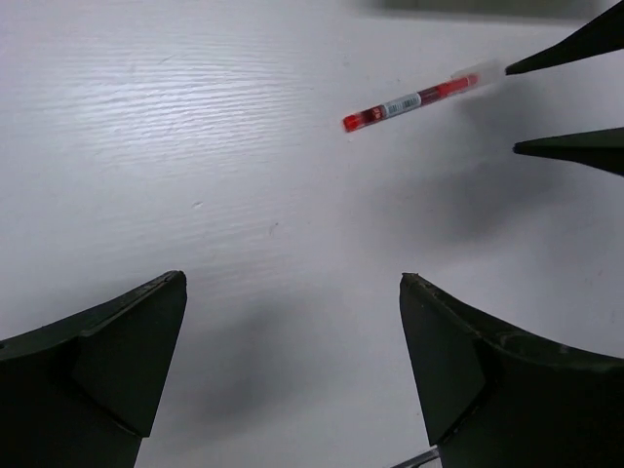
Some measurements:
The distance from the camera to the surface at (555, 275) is 344 millimetres.
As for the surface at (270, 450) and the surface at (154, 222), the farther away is the surface at (270, 450).
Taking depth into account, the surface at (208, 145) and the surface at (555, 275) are 320 millimetres apart.
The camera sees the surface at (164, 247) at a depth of 225 millimetres.
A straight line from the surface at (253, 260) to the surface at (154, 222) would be 63 millimetres long.
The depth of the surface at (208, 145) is 228 millimetres.
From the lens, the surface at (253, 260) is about 244 millimetres away.
